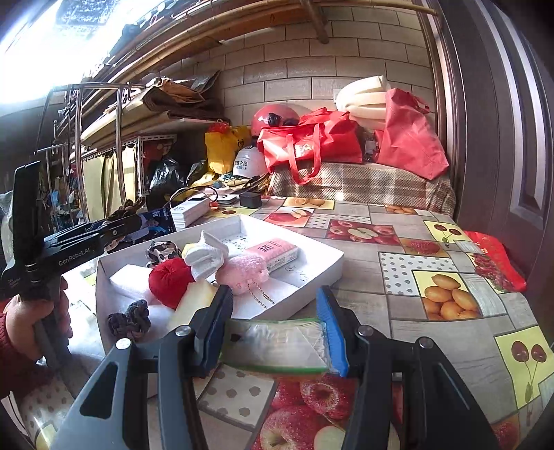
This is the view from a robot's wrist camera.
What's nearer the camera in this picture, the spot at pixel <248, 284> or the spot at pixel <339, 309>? spot at pixel <339, 309>
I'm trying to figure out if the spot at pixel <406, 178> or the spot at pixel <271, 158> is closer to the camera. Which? spot at pixel <406, 178>
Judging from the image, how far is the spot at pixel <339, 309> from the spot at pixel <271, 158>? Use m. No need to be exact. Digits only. 0.80
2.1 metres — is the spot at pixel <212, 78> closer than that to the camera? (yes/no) Yes
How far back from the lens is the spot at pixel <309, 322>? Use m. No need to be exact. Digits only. 0.10
